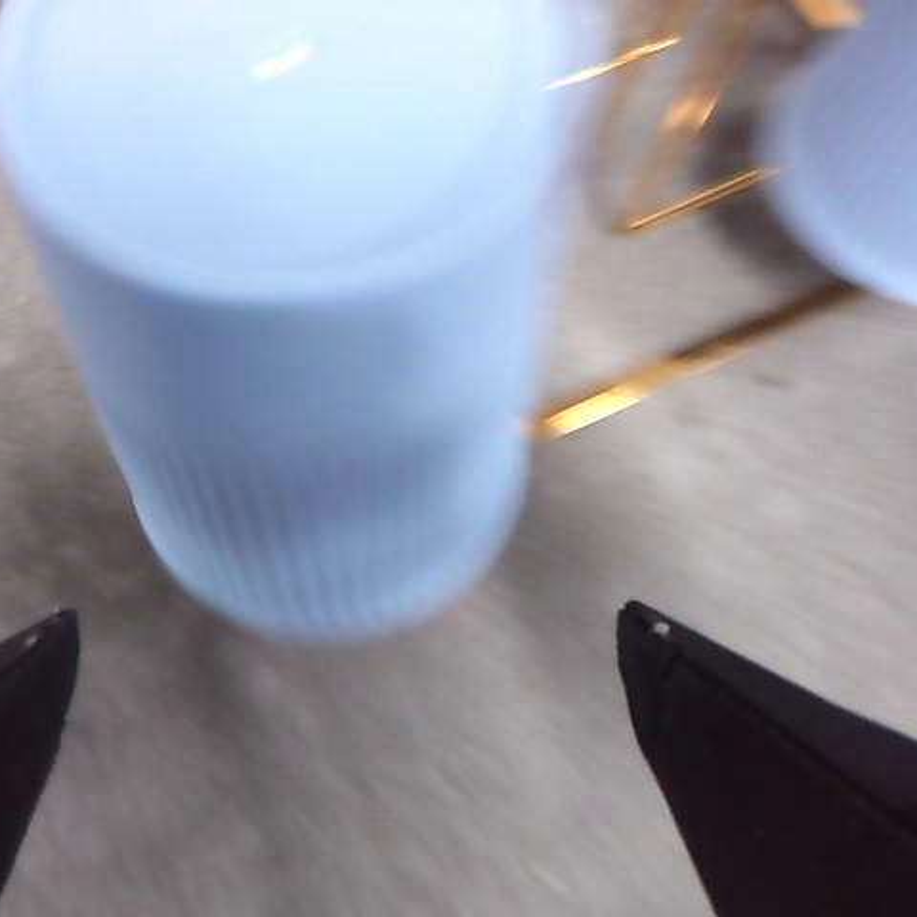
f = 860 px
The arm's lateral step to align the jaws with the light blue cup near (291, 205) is 0.6 cm to the left.
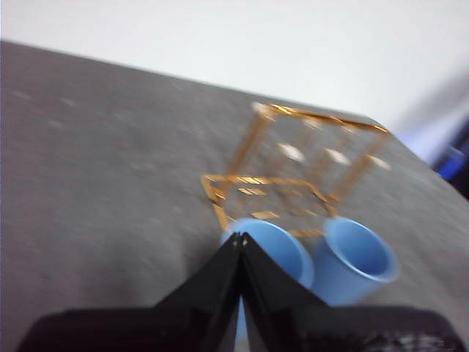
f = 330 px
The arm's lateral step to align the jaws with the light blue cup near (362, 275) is 12.0 cm to the right.
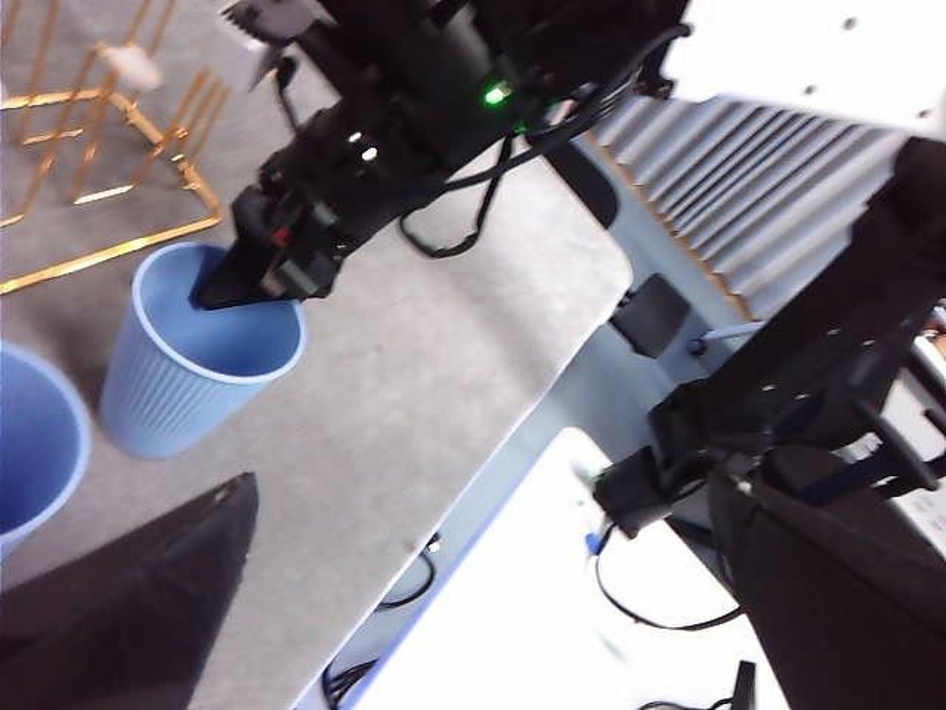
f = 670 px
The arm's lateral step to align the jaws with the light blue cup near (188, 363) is 13.3 cm to the left.
